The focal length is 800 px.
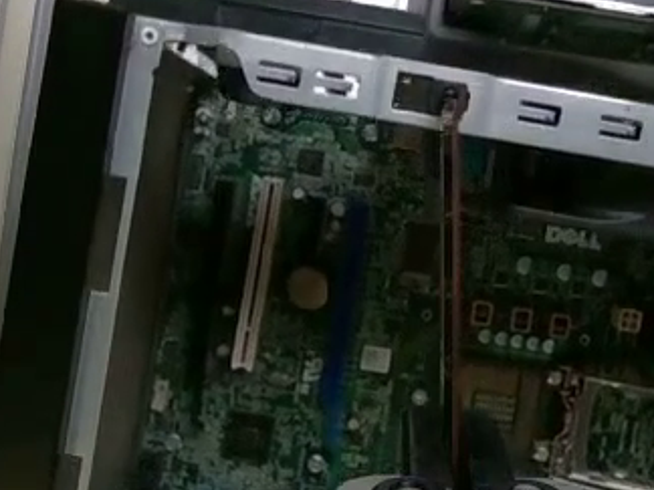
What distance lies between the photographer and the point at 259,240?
35.8 cm

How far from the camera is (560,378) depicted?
1.210 ft

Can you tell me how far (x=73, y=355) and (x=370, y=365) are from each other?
0.18 meters

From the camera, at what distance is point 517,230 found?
361 mm

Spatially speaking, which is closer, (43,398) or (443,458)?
(443,458)

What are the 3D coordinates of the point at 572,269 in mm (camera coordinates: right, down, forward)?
(114, 11, 366)

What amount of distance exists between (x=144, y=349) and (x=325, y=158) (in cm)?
11.9

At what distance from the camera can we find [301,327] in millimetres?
374

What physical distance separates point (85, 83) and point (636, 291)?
10.53 inches

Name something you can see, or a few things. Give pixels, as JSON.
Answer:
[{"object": "ram", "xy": [453, 283]}]

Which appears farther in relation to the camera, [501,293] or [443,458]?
[501,293]

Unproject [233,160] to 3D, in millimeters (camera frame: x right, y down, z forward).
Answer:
(-42, -39, 368)

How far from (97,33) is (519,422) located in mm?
261

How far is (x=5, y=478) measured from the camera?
0.22 m

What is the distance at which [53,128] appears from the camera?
0.21 metres

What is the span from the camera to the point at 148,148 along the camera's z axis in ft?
0.73

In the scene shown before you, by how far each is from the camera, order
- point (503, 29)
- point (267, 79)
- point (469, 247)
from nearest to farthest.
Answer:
point (267, 79) → point (503, 29) → point (469, 247)

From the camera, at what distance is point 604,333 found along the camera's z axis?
1.204 ft
